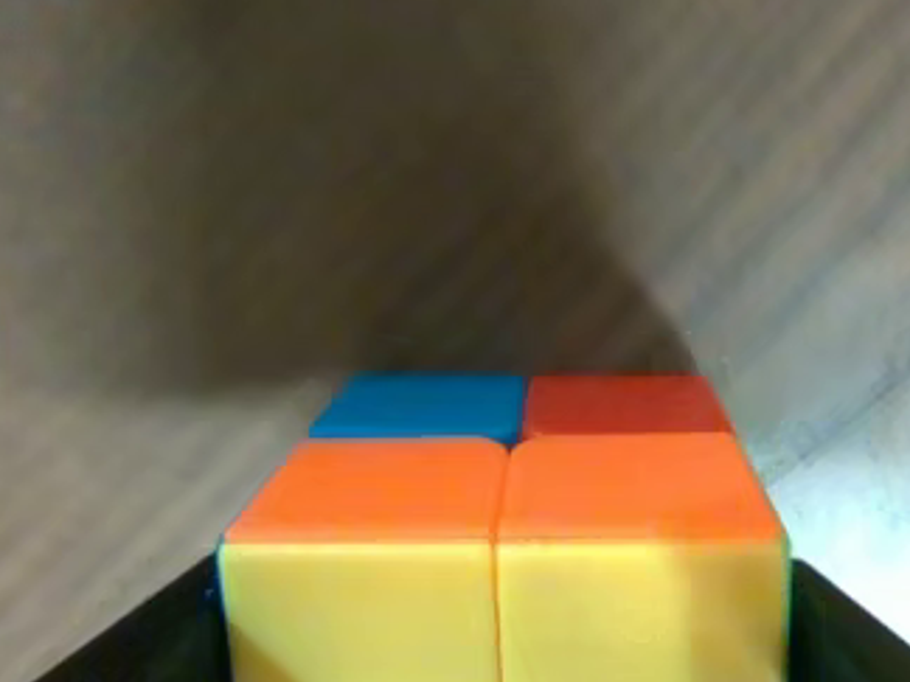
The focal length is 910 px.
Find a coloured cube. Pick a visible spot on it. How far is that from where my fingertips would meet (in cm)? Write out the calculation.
Where the fingertips would meet: at (501, 628), depth ≈ 9.5 cm
Coloured cube: at (388, 405), depth ≈ 11.2 cm
Ahead = object depth − fingertip depth = 11.2 − 9.5 = 1.7 cm
Right of the fingertips ≈ -1.4 cm
Down from the fingertips ≈ -2.1 cm
Straight-line distance = √(ahead² + right² + down²) = √(1.7² + (-1.4)² + (-2.1)²) = 3.0 cm
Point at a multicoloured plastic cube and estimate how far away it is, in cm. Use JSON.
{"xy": [501, 559], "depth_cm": 7.6}
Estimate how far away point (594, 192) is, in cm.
12.2
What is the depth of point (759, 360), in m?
0.12
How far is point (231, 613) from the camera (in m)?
0.08
